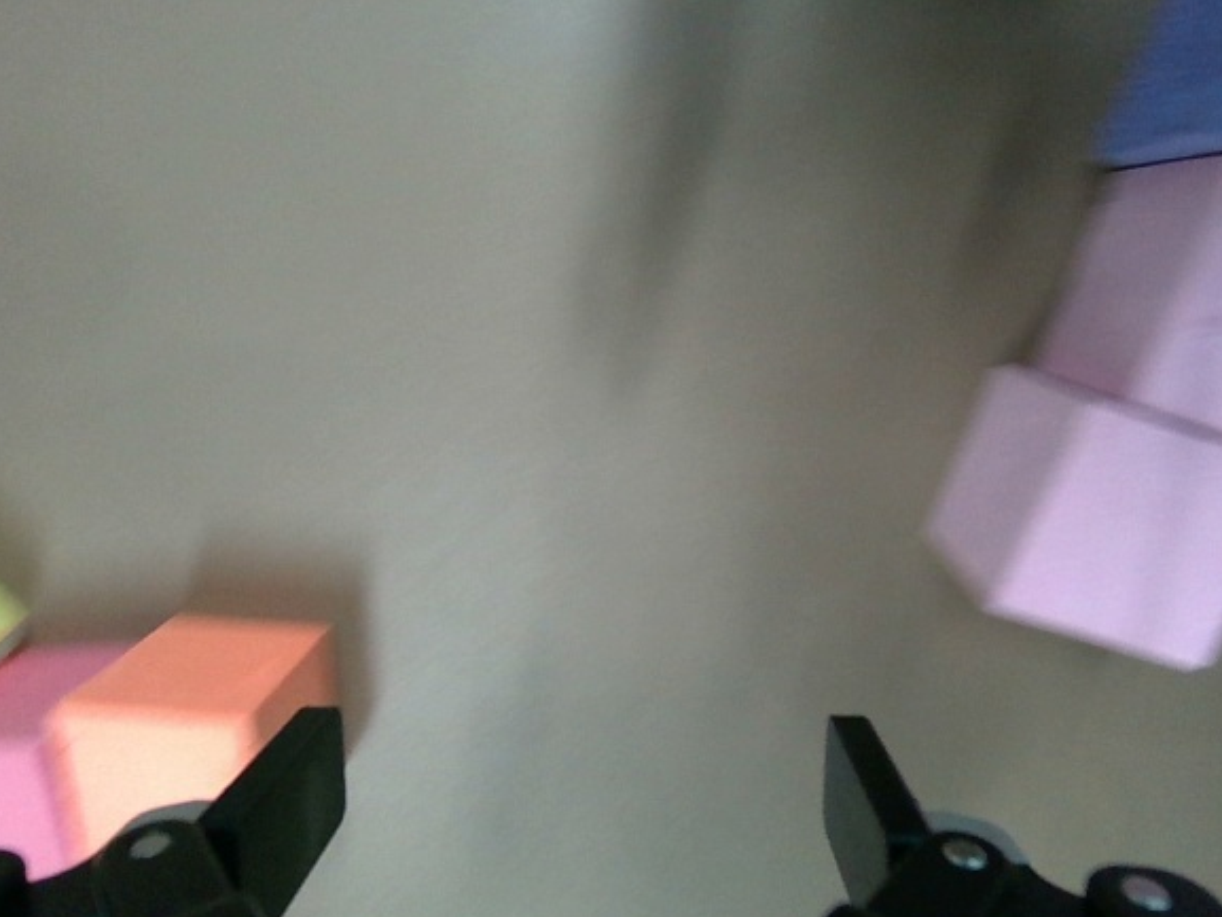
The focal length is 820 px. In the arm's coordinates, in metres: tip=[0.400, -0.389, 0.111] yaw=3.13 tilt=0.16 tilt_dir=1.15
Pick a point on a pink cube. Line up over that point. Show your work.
Pink cube: pixel (3, 782)
Spot straight below the gripper: (630, 547)
Error right in the image ~ -0.186 m
Error up in the image ~ -0.053 m
Image right, in the arm's axes = (cos(yaw), sin(yaw)) = (cos(3.13), sin(3.13)) = (-1.000, 0.012)
Image up, in the arm's axes = (-sin(yaw), cos(yaw)) = (-0.012, -1.000)
Move = error right * image right + error up * image up = -0.186 * (-1.000, 0.012) + (-0.053) * (-0.012, -1.000) = (0.187, 0.051) m
Target = tip + move = (0.400, -0.389) + (0.187, 0.051) = (0.587, -0.338) m
Distance to move = sqrt(0.187**2 + 0.051**2) = 0.194 m
Already lined up (within 0.02 m)? 0.194 >= 0.02, so no
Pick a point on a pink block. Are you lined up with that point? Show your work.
Pink block: pixel (1104, 524)
Spot straight below the gripper: (630, 547)
Error right in the image ~ 0.127 m
Error up in the image ~ 0.028 m
Image right, in the arm's axes = (cos(yaw), sin(yaw)) = (cos(3.13), sin(3.13)) = (-1.000, 0.012)
Image up, in the arm's axes = (-sin(yaw), cos(yaw)) = (-0.012, -1.000)
Move = error right * image right + error up * image up = 0.127 * (-1.000, 0.012) + 0.028 * (-0.012, -1.000) = (-0.127, -0.026) m
Target = tip + move = (0.400, -0.389) + (-0.127, -0.026) = (0.273, -0.415) m
Distance to move = sqrt((-0.127)**2 + (-0.026)**2) = 0.130 m
Lined up (within 0.02 m)? 0.130 >= 0.02, so no
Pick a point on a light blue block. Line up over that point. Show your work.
Light blue block: pixel (1216, 83)
Spot straight below the gripper: (630, 547)
Error right in the image ~ 0.142 m
Error up in the image ~ 0.134 m
Image right, in the arm's axes = (cos(yaw), sin(yaw)) = (cos(3.13), sin(3.13)) = (-1.000, 0.012)
Image up, in the arm's axes = (-sin(yaw), cos(yaw)) = (-0.012, -1.000)
Move = error right * image right + error up * image up = 0.142 * (-1.000, 0.012) + 0.134 * (-0.012, -1.000) = (-0.144, -0.132) m
Target = tip + move = (0.400, -0.389) + (-0.144, -0.132) = (0.256, -0.521) m
Distance to move = sqrt((-0.144)**2 + (-0.132)**2) = 0.195 m
Already lined up (within 0.02 m)? 0.195 >= 0.02, so no
